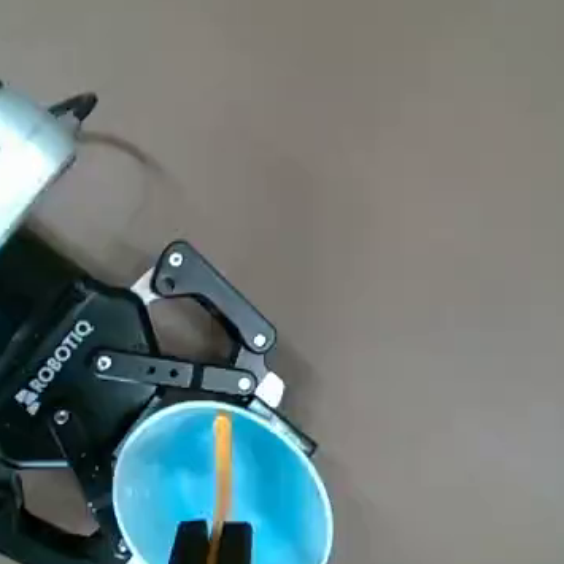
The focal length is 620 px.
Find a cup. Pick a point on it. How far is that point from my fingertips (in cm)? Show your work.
Where the fingertips would meet: at (219, 548), depth ≈ 15.6 cm
Cup: at (164, 477), depth ≈ 25.4 cm
Forward = object depth − fingertip depth = 25.4 − 15.6 = 9.8 cm
Right of the fingertips ≈ -2.8 cm
Down from the fingertips ≈ 0.5 cm
Straight-line distance = √(forward² + right² + down²) = √(9.8² + (-2.8)² + 0.5²) = 10.2 cm
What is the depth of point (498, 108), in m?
0.315
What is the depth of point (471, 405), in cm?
30.5
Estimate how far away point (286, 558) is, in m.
0.228
